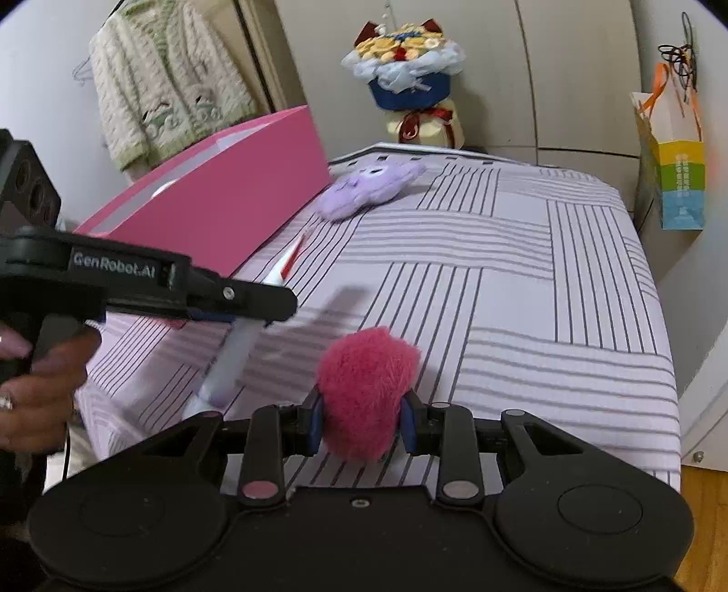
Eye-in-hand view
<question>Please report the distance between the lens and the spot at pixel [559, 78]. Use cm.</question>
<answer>67.6</answer>
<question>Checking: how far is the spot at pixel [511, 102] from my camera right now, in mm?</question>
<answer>785</answer>
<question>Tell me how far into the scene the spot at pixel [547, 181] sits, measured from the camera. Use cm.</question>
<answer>33.9</answer>
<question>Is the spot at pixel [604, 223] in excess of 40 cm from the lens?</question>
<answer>no</answer>
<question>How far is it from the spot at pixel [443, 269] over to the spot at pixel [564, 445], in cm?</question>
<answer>19.4</answer>
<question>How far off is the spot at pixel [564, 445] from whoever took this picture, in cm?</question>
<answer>6.7</answer>
